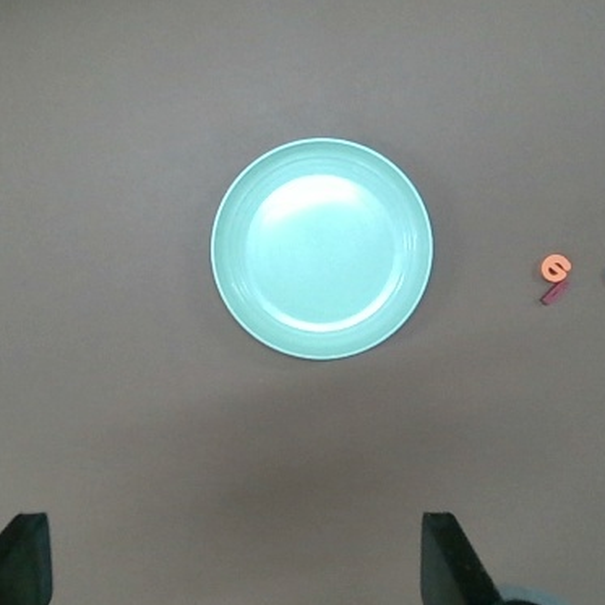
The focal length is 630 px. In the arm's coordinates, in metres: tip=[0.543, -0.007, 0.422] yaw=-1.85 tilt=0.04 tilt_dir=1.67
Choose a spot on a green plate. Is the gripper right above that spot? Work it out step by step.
Green plate: at (321, 237)
Going straight down, the gripper lands at: (282, 309)
Offset right in the image ≈ 0.038 m
Offset up in the image ≈ 0.066 m
Image right, in the arm's axes = (cos(yaw), sin(yaw)) = (cos(-1.85), sin(-1.85)) = (-0.276, -0.961)
Image up, in the arm's axes = (-sin(yaw), cos(yaw)) = (0.961, -0.276)
Move = offset right × image right + offset up × image up = 0.038 × (-0.276, -0.961) + 0.066 × (0.961, -0.276) = (0.053, -0.055) m
New position = tip + move = (0.543, -0.007) + (0.053, -0.055) = (0.596, -0.062) m
Distance to move = √(0.053² + (-0.055)²) = 0.076 m
Lined up (within 0.02 m)? 0.076 ≥ 0.02, so no
